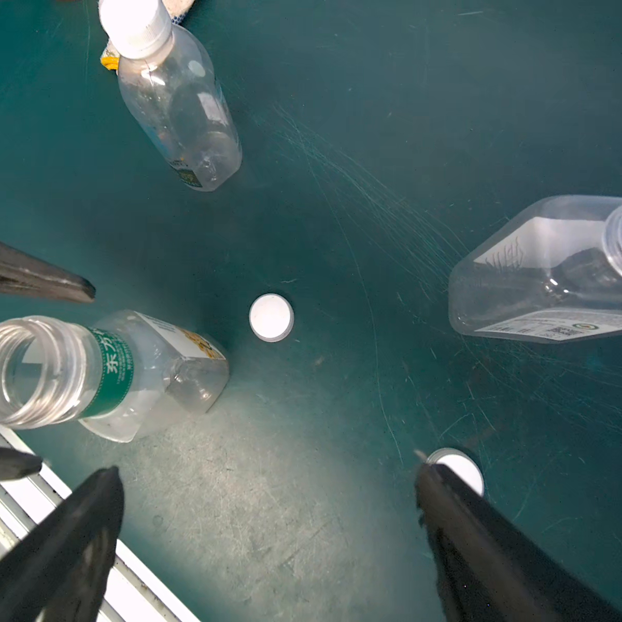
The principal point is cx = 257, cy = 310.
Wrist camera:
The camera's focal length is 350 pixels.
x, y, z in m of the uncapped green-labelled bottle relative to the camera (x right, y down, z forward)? (-0.072, 0.035, 0.165)
